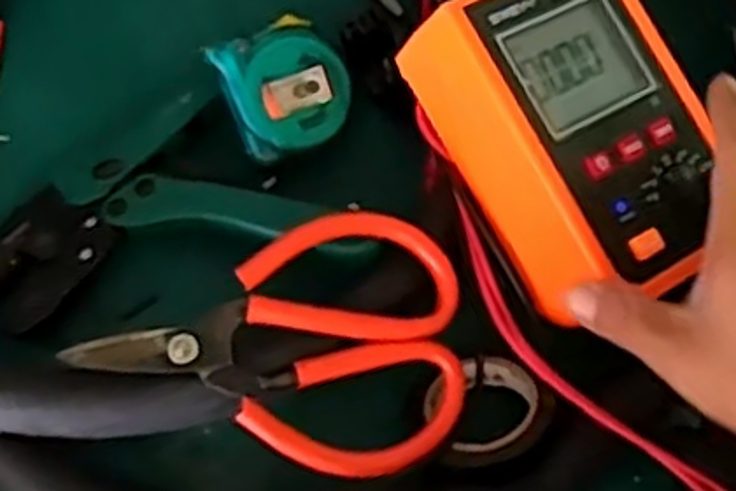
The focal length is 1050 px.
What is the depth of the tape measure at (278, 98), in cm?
54.2
